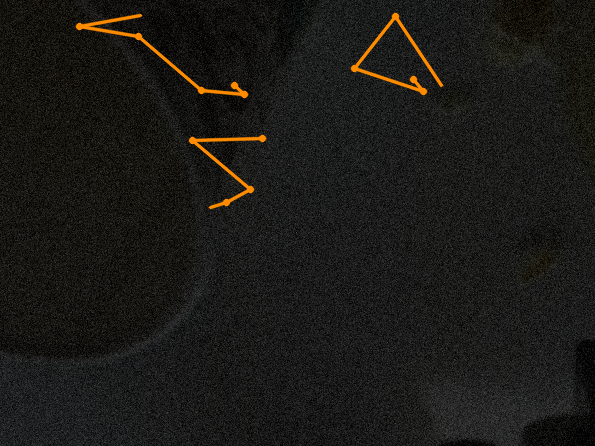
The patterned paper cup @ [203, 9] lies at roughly 0.156 metres from the camera.
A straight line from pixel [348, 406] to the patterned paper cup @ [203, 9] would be 0.200 metres long.
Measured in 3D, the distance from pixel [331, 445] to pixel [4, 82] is 0.196 metres.
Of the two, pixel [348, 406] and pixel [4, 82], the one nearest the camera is pixel [4, 82].
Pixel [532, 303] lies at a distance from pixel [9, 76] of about 0.158 metres.
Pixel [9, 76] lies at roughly 0.195 metres from the camera.
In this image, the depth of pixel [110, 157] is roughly 0.193 metres.
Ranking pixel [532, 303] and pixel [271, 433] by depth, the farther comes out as pixel [271, 433].
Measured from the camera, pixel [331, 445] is 0.341 metres away.
